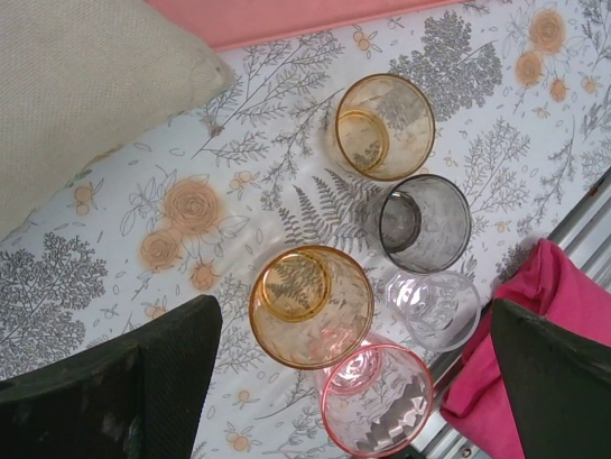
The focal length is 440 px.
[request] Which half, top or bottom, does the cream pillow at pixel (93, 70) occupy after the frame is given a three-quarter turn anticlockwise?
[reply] Top.
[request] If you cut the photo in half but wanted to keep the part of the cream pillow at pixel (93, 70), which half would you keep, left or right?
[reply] Left.
